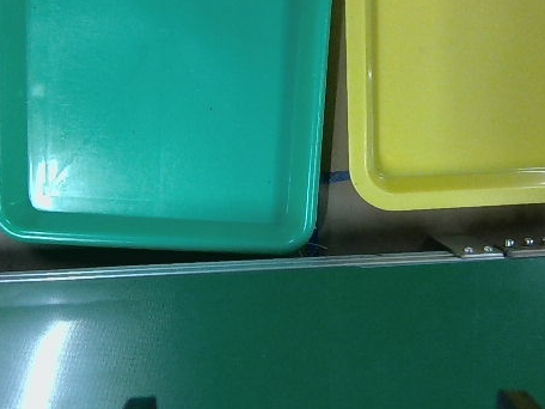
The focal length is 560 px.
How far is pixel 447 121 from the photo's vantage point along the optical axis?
448 millimetres

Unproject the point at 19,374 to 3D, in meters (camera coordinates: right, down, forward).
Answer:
(-0.184, 0.124, 0.406)

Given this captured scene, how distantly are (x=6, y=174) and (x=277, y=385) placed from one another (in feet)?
0.857

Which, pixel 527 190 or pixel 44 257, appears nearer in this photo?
pixel 527 190

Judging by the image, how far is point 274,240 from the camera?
0.439 meters

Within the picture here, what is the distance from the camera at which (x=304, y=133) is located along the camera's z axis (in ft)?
1.420

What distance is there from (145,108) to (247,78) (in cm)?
8.4

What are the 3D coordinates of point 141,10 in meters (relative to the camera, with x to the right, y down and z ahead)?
(-0.100, -0.149, 0.428)

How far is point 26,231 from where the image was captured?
1.419 feet

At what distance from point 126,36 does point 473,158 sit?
294 mm

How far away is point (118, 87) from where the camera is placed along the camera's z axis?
0.437 metres

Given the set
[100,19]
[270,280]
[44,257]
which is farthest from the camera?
[44,257]

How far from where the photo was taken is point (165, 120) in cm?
44.3

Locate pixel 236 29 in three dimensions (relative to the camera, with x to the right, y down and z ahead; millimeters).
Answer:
(-28, -136, 432)

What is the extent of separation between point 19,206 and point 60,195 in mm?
31

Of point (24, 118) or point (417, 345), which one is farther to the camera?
point (24, 118)

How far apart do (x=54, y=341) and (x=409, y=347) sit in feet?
0.847

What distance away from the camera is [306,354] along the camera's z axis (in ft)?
1.337

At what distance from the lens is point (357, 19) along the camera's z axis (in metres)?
0.405

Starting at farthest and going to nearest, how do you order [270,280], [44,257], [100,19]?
[44,257], [100,19], [270,280]

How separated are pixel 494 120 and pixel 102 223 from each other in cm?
32.7

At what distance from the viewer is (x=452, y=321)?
0.406m

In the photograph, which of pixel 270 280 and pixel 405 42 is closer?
pixel 270 280
